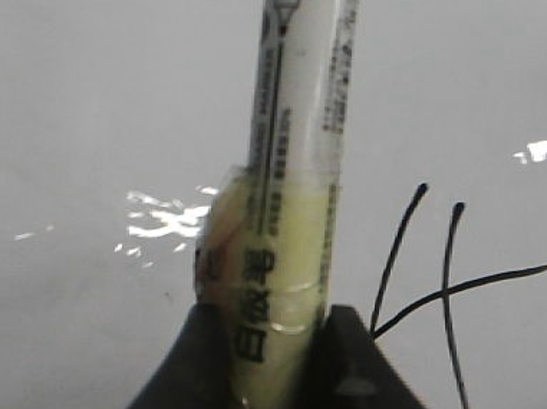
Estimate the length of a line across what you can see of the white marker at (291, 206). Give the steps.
Physical size ≈ 2.0 cm
Endpoints: (217, 198), (334, 211)
Apparent size = √((334 - 217)² + (211 - 198)²) = 118 px
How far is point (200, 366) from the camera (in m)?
0.09
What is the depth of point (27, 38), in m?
0.21
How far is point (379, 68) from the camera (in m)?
0.26
